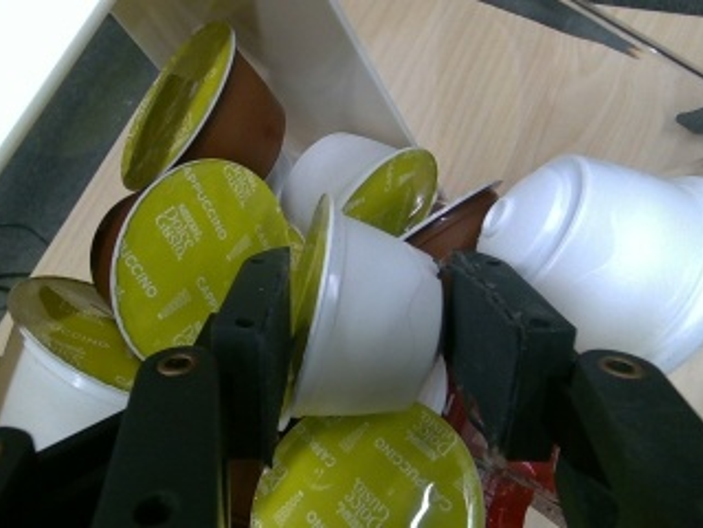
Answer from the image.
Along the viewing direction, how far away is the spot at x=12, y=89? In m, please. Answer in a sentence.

Seen from the camera, the spot at x=12, y=89 lies at a depth of 0.073 m.

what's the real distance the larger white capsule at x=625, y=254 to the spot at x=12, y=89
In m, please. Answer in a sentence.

The Euclidean distance from the larger white capsule at x=625, y=254 to the spot at x=12, y=89 measures 0.108 m.

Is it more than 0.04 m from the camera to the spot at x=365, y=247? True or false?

true

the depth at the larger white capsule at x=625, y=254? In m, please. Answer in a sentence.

Measured from the camera, the larger white capsule at x=625, y=254 is 0.088 m away.

